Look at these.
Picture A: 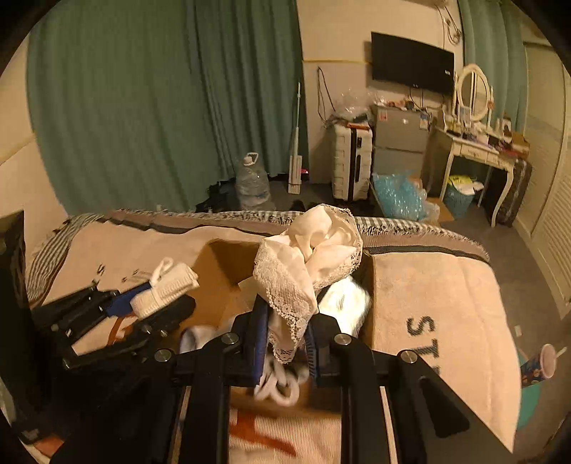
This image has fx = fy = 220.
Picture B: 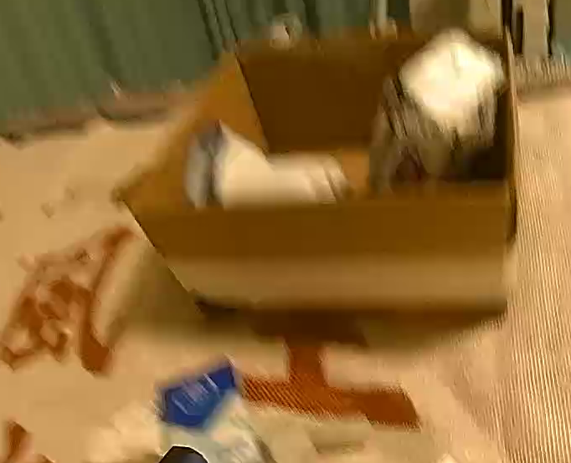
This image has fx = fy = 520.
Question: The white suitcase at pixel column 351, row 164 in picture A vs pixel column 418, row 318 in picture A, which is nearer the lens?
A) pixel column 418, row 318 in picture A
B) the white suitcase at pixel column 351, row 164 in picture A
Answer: A) pixel column 418, row 318 in picture A

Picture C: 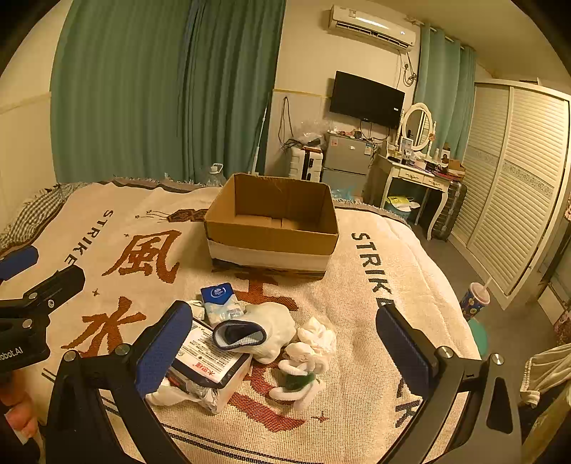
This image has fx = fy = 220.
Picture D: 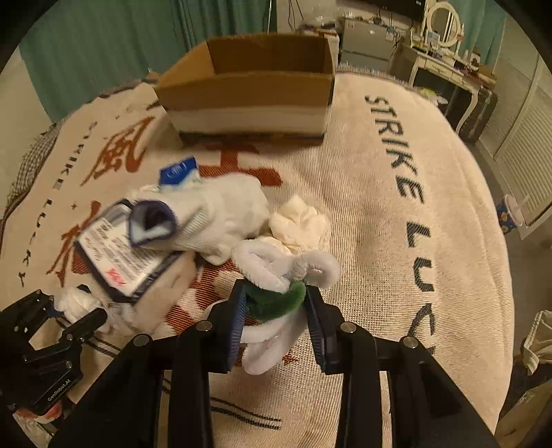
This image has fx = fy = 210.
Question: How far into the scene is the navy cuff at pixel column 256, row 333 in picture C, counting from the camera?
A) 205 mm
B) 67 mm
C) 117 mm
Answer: A) 205 mm

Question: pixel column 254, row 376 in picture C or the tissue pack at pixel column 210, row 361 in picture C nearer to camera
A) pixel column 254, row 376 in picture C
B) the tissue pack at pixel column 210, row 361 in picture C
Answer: B) the tissue pack at pixel column 210, row 361 in picture C

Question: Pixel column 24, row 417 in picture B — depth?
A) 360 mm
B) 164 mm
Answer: A) 360 mm

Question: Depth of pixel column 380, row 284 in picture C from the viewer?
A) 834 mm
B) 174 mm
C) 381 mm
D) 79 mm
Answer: C) 381 mm

